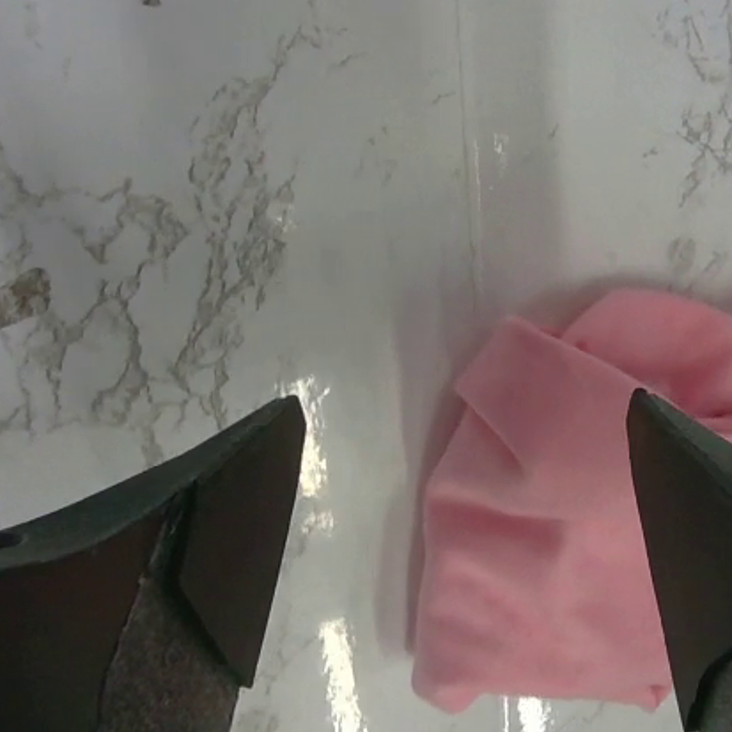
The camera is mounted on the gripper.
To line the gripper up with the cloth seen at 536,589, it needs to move 20 mm right.
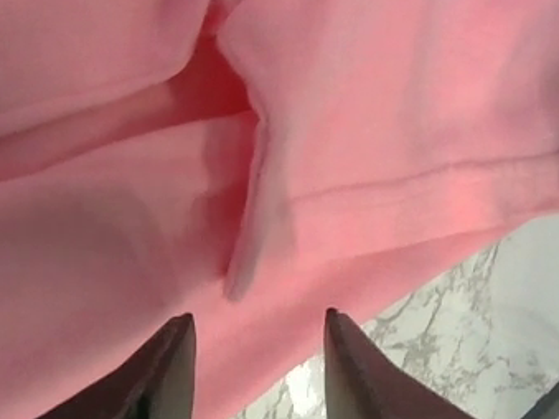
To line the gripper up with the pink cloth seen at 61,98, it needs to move 38 mm left.
